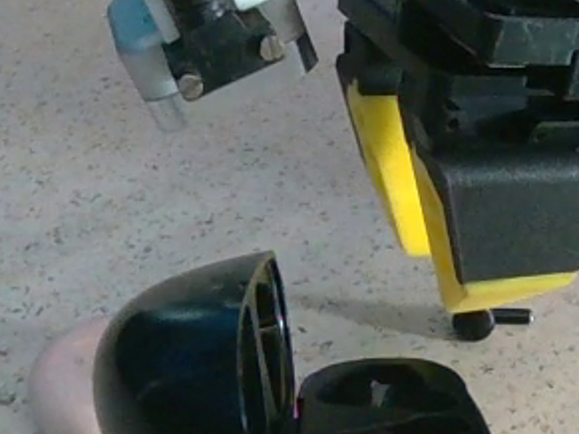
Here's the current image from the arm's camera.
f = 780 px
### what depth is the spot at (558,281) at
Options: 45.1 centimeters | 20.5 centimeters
20.5 centimeters

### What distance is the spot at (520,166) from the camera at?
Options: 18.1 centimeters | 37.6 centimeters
18.1 centimeters

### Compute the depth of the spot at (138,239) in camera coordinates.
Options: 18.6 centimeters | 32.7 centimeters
32.7 centimeters

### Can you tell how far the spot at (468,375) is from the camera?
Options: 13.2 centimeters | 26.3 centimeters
26.3 centimeters

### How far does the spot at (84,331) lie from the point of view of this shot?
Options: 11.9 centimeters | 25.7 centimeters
25.7 centimeters

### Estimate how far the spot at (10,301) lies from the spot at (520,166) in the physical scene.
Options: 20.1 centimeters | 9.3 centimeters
20.1 centimeters

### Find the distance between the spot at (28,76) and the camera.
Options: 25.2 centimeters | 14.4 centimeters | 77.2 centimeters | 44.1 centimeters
44.1 centimeters

